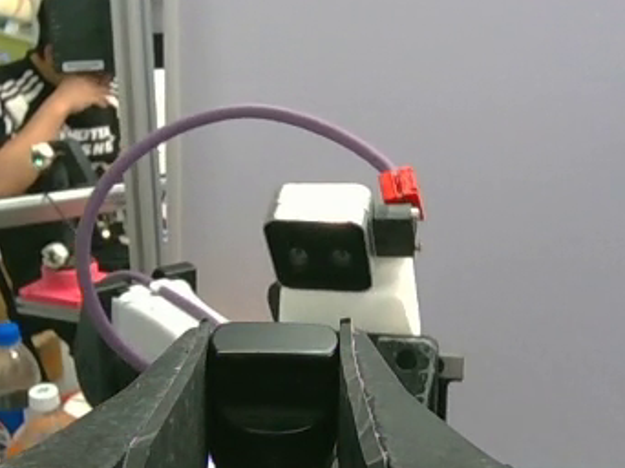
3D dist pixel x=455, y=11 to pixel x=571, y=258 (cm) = 26.2
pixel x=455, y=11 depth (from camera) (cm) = 69.7
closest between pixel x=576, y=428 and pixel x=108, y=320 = pixel x=108, y=320
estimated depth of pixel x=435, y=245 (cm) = 75.4
